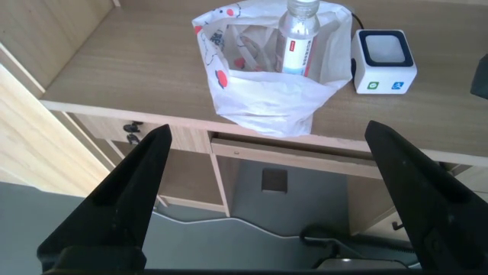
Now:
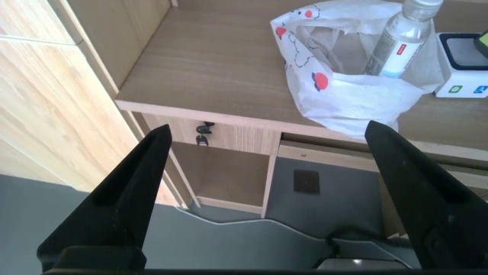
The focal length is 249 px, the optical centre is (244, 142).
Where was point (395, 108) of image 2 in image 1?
[303, 104]
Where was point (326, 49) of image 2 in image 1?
[258, 47]
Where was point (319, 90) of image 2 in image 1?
[223, 87]
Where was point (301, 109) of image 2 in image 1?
[215, 107]
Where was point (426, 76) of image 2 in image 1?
[340, 72]
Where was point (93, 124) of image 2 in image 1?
[30, 124]
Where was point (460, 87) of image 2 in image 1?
[377, 83]
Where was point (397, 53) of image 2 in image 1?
[290, 49]
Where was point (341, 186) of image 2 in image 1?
[309, 185]
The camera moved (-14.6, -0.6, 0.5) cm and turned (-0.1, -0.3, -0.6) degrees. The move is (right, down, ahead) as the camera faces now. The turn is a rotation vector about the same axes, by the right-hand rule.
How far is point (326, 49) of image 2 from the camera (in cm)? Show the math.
Same point in image 1: (258, 47)
Lens distortion: small
With the camera's turn undone = (258, 47) rotated by (0.1, 0.3, 0.6) degrees = (260, 47)
Parallax in x = 260 - 326 = -66 px
Pixels from centre = 260 - 244 = 16 px
Depth = (focal length * move right - pixels from centre * move ahead) / parallax = (249 * (-14.6) - 16 * 0.5) / (-66) = (-3635.4 - 8) / (-66) = -3643.4 / (-66) = 55.2 cm
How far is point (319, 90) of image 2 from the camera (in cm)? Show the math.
Same point in image 1: (223, 87)
Lens distortion: small
With the camera's turn undone = (223, 87) rotated by (0.1, 0.3, 0.6) degrees = (225, 86)
Parallax in x = 225 - 319 = -94 px
Pixels from centre = 225 - 244 = -19 px
Depth = (focal length * move right - pixels from centre * move ahead) / parallax = (249 * (-14.6) - (-19) * 0.5) / (-94) = (-3635.4 - (-9.5)) / (-94) = -3625.9 / (-94) = 38.6 cm
